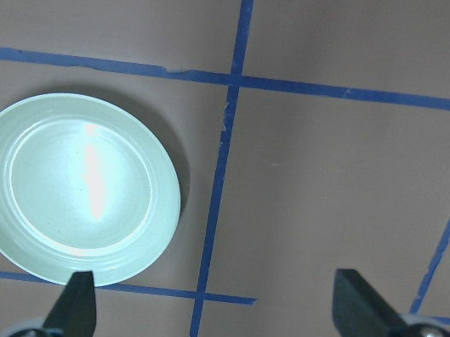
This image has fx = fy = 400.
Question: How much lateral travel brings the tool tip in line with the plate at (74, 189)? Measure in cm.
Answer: left 12.3 cm

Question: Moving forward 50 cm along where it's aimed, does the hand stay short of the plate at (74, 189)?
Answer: no

